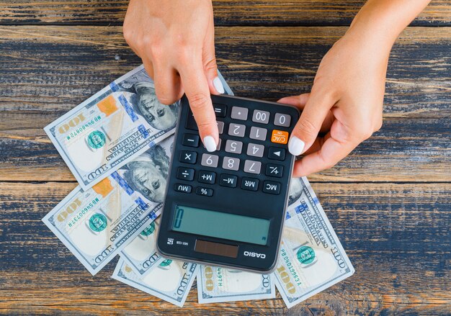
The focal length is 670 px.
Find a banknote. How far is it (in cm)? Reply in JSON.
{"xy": [113, 209], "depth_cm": 60.0}
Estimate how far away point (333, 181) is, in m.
0.602
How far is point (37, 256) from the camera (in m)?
0.599
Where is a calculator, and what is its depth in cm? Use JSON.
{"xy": [230, 186], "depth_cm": 56.7}
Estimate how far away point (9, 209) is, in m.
0.602
